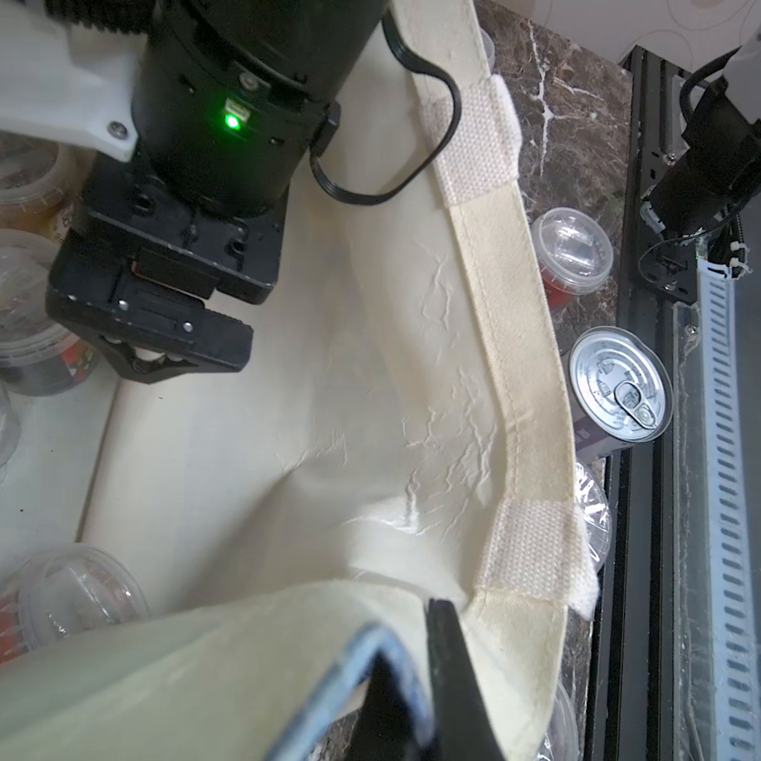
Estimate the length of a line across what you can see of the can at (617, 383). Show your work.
Actual span ~ 7.6 cm
Edge pixels: (610, 327), (627, 447)
Span in pixels = sqrt((627 - 610)**2 + (447 - 327)**2) = 121 px
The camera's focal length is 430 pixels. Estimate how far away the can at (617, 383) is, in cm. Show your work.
Distance from the camera = focal length * actual span / span in pixels = 430 * 7.6 / 121 = 27.0 cm
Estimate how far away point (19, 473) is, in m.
0.230
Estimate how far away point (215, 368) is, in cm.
17.3
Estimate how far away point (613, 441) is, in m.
0.262
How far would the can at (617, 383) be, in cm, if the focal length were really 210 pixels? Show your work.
Distance from the camera = focal length * actual span / span in pixels = 210 * 7.6 / 121 = 13.2 cm
